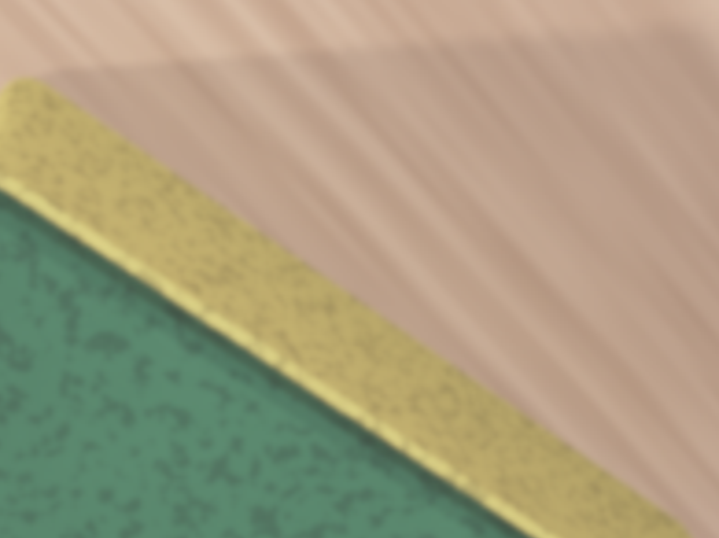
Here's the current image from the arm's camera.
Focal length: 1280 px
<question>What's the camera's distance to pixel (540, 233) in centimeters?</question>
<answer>Roughly 15 centimetres.</answer>
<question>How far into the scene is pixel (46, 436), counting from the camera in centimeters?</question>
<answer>Pixel (46, 436) sits about 10 centimetres away.</answer>
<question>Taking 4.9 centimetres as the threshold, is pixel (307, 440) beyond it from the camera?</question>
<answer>yes</answer>
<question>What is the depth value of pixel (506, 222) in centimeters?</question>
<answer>Close to 14 centimetres.</answer>
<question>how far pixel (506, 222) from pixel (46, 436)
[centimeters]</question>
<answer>Close to 6 centimetres.</answer>
